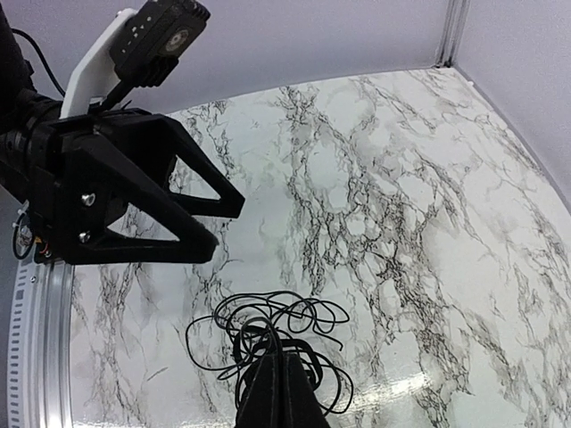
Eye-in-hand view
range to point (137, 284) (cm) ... 32.6
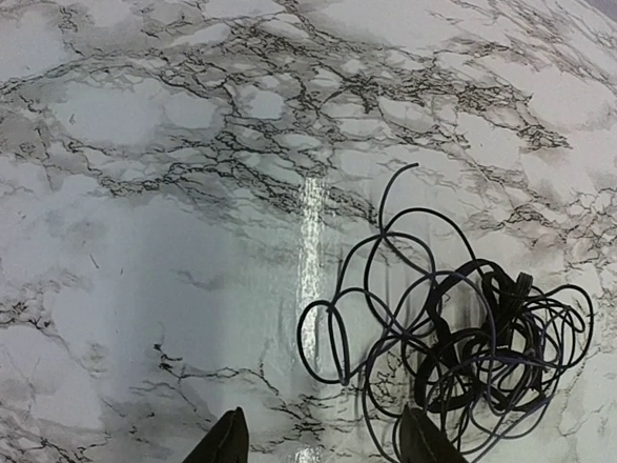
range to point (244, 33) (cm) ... 21.4
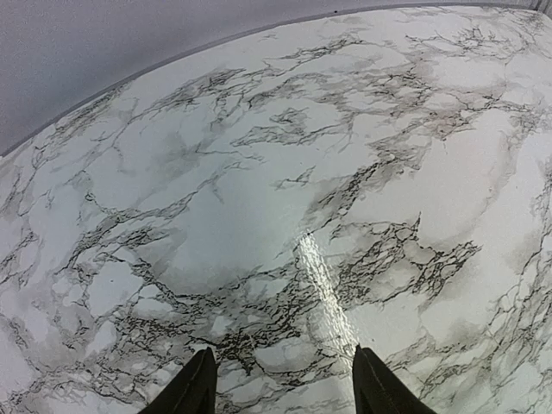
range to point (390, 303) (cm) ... 18.2
